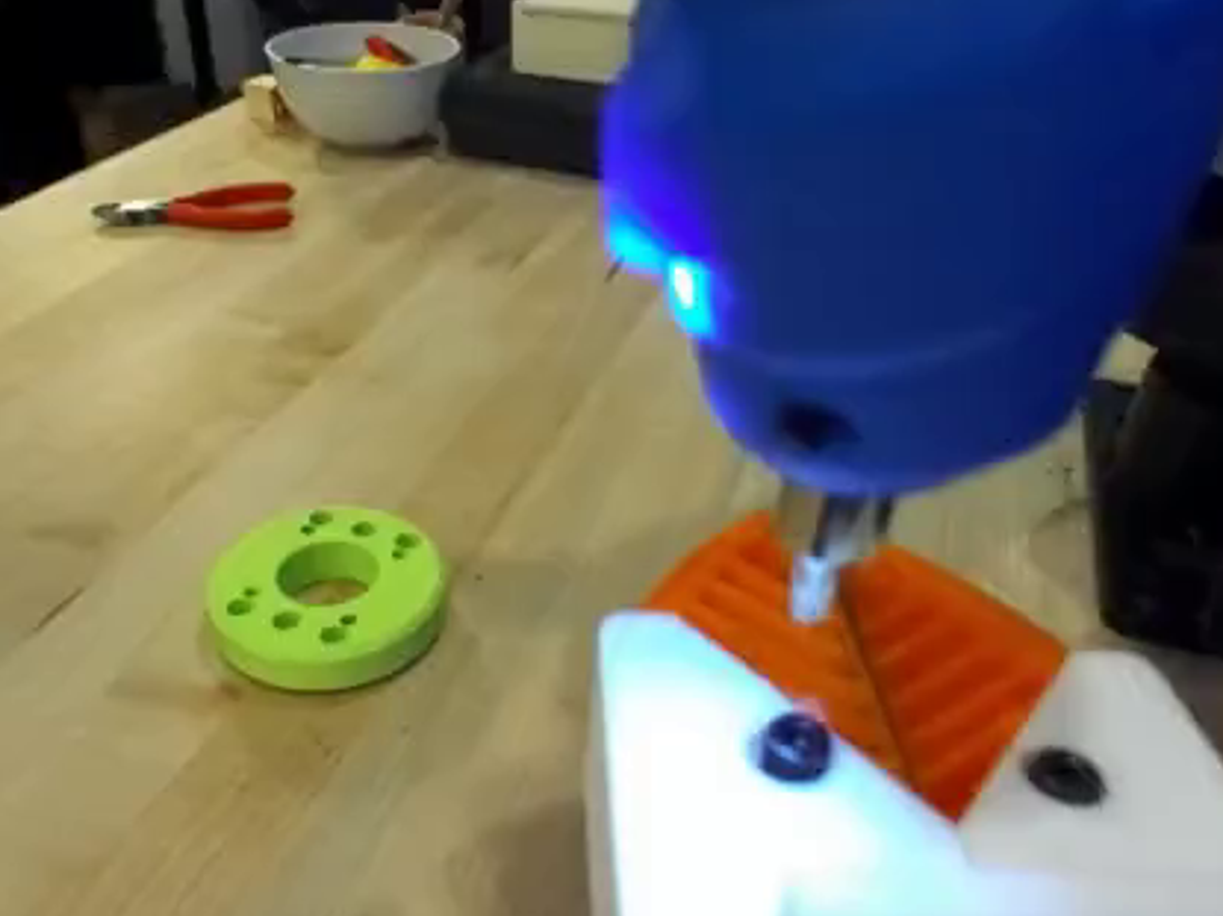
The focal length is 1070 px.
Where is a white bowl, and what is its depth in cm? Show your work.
Position in the image: (361, 78)
Endpoints: (278, 85), (440, 85)
Size in the image = 440 - 278 = 162 px
True size: about 12.1 cm
Distance from the camera = focal length * true size / size in the image = 1070 * 12.1 / 162 = 79.9 cm
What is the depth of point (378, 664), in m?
0.38
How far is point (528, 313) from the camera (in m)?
0.63
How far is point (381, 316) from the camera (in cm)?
62.0
